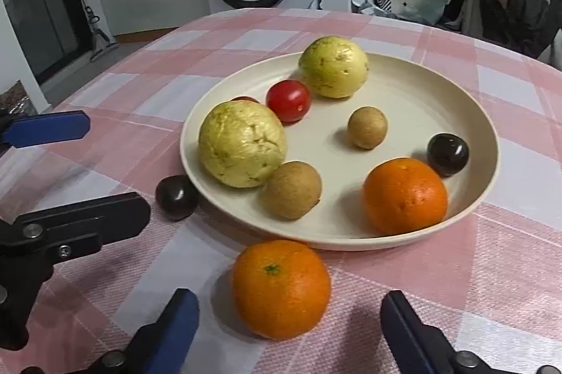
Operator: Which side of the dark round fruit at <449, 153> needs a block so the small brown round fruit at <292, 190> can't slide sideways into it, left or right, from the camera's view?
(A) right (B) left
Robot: B
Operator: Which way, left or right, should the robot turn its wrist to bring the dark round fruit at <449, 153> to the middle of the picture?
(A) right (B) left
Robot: A
